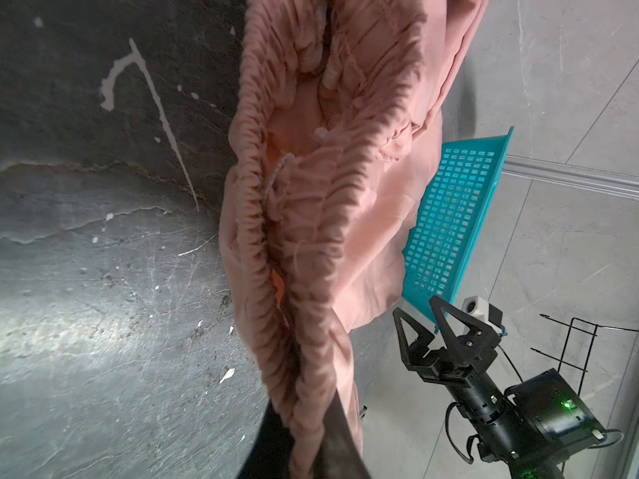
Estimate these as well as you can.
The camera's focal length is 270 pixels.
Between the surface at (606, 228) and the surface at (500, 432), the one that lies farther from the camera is the surface at (606, 228).
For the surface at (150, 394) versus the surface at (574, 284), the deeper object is the surface at (574, 284).
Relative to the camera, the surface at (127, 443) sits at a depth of 5.7 in.
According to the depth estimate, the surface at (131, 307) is 4.8 in from the camera.
